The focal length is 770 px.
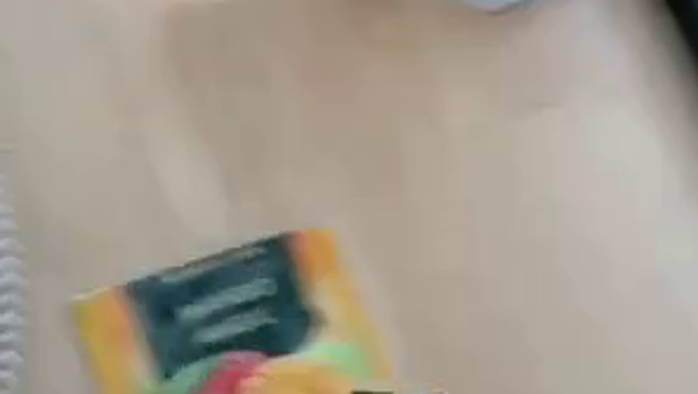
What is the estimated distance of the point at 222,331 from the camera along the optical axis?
0.594 ft

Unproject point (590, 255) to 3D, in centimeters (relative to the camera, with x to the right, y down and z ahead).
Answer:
(7.8, 2.0, 24.9)

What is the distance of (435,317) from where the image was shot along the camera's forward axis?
0.214 metres

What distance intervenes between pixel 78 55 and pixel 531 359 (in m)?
0.151

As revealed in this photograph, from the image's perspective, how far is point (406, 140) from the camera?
236 millimetres

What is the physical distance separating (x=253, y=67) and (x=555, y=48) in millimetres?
117

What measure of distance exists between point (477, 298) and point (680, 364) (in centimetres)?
7.8

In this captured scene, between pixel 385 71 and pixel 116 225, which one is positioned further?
pixel 385 71

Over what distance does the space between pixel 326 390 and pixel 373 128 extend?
3.33 inches

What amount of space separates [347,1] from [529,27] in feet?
0.234

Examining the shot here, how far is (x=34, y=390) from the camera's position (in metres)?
0.162

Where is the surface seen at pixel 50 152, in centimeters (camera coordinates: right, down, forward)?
(-7.3, -1.1, 18.6)

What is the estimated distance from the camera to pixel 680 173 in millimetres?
283

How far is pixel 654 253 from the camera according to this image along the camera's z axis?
0.262 metres

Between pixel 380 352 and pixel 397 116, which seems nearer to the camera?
pixel 380 352

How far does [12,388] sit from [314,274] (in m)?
0.077

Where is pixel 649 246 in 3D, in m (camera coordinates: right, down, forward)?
(0.102, 0.017, 0.262)

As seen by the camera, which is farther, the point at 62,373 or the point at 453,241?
the point at 453,241

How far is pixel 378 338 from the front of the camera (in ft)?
0.663

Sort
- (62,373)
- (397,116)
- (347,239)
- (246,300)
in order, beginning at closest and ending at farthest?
(62,373), (246,300), (347,239), (397,116)

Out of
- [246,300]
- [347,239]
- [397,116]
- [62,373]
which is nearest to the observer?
[62,373]

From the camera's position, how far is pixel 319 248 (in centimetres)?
20.1

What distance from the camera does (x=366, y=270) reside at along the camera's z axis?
0.691ft
